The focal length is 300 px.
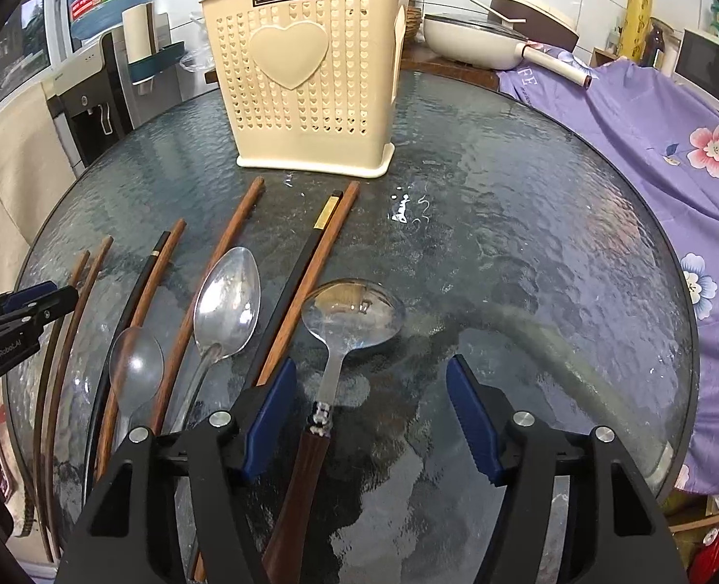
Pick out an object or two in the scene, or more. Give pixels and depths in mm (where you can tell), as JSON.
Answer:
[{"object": "gold band", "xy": [326, 211]}, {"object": "purple flower cloth", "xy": [662, 129]}, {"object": "big silver spoon", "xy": [226, 303], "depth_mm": 131}, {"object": "brown wooden handle", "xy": [307, 478], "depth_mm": 91}]

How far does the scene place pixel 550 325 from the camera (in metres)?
0.143

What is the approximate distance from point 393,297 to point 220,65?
0.682 ft

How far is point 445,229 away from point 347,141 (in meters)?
0.096

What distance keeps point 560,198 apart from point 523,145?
10.4 centimetres

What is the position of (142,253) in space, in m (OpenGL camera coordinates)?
(-0.159, 0.027, -0.176)

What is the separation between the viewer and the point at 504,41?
0.449 m

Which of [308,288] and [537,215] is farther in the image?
[537,215]

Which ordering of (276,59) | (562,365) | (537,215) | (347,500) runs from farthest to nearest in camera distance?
(537,215) → (276,59) → (562,365) → (347,500)

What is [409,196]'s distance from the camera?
0.206 m

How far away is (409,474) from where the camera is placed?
0.104 metres

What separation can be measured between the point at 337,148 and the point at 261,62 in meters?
0.089

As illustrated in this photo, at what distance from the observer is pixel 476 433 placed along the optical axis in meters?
0.077

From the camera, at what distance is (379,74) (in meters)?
0.151

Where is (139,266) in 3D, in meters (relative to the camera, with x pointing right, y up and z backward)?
(-0.156, 0.016, -0.169)

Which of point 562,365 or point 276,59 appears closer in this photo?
point 562,365

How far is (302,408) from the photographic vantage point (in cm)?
12.1

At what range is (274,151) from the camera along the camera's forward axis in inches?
8.59
